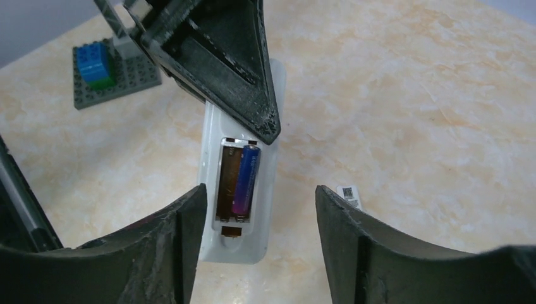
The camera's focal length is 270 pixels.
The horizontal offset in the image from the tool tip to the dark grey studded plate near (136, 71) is 7.7 in to the left.
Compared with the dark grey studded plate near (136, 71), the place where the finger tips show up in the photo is lower.
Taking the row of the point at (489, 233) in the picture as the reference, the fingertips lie above it.
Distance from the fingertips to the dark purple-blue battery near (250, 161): 0.9 in.
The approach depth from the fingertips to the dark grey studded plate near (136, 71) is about 11.2 in.
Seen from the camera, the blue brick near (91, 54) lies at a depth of 14.9 in.
